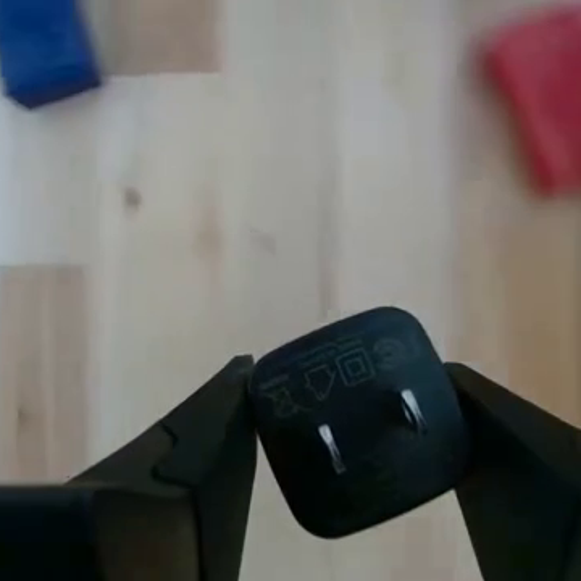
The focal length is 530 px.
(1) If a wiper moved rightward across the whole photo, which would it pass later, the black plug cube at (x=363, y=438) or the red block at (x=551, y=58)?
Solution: the red block
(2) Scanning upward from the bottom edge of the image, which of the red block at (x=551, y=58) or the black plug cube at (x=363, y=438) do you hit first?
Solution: the black plug cube
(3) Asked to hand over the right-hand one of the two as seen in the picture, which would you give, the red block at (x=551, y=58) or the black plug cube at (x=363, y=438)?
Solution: the red block
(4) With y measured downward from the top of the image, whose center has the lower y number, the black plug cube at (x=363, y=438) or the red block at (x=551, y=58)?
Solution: the red block
